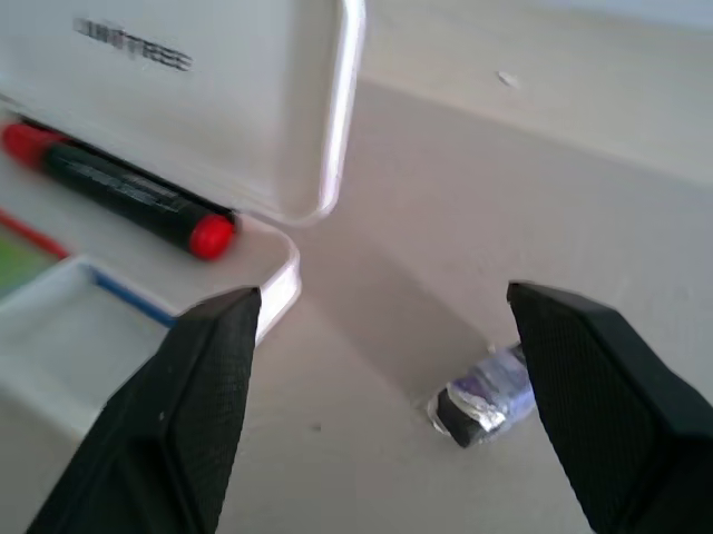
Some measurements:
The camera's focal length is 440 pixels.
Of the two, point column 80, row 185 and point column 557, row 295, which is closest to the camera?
point column 557, row 295
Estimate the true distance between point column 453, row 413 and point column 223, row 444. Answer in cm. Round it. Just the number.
10
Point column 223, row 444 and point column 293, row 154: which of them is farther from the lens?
point column 293, row 154
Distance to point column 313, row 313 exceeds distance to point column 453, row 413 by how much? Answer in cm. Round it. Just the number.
4
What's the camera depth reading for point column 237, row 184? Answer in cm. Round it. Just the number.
19
